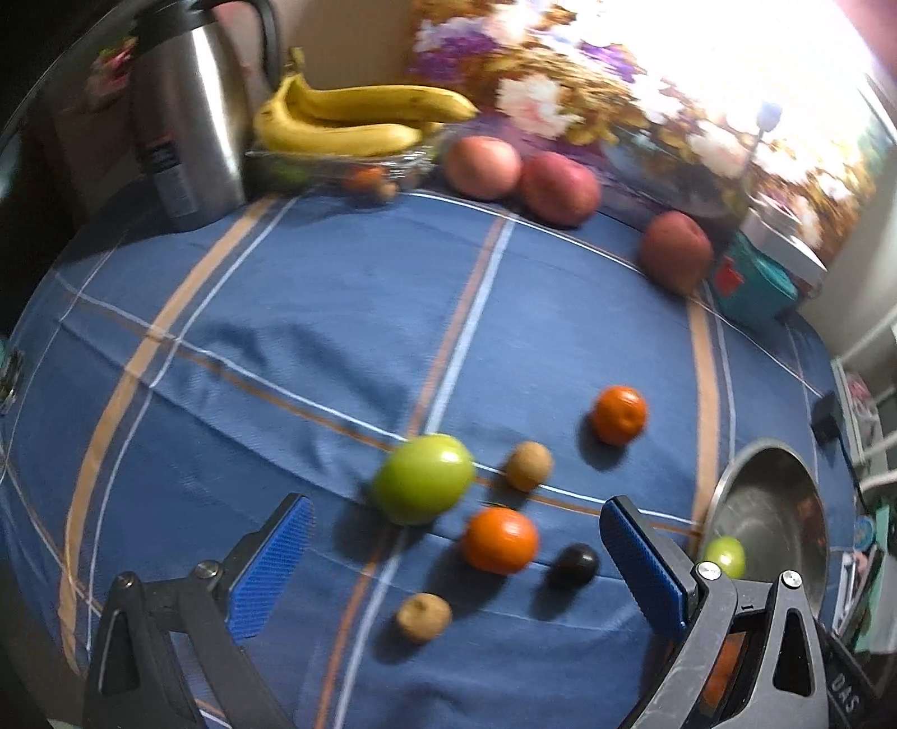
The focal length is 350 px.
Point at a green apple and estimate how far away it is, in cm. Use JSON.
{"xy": [424, 477], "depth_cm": 15.1}
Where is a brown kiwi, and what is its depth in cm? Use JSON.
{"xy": [425, 617], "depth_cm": 13.5}
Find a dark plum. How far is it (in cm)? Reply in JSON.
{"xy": [573, 565], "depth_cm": 15.3}
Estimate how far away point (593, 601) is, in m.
0.162
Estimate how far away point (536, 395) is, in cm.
21.4
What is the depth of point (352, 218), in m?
0.264
